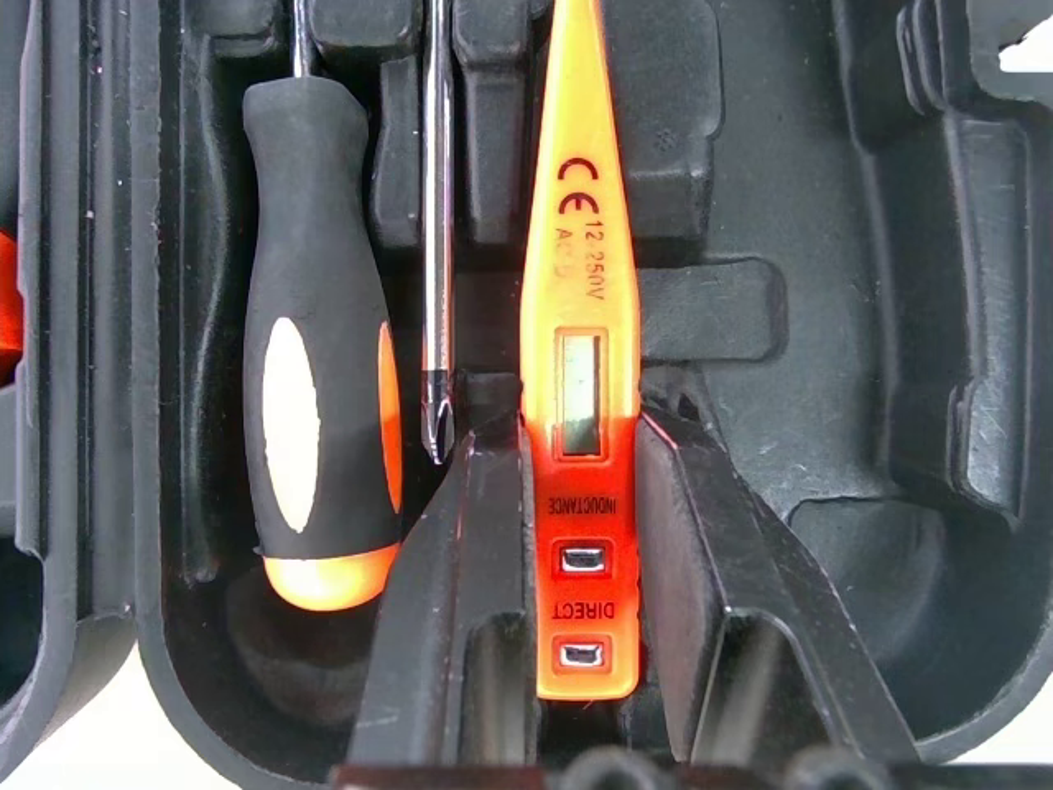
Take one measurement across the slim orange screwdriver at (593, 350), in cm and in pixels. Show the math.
True size ≈ 1.7 cm
Edge pixels: (522, 350), (639, 350)
Apparent size = 639 - 522 = 117 px
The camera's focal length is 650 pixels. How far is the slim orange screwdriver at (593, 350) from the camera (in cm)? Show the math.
Depth = focal length * true size / apparent size = 650 * 1.7 / 117 = 9.4 cm
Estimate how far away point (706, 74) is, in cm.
10.3
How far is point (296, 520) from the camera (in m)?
0.096
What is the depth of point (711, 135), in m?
0.103
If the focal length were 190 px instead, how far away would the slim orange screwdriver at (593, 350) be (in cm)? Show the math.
Depth = focal length * true size / apparent size = 190 * 1.7 / 117 = 2.8 cm
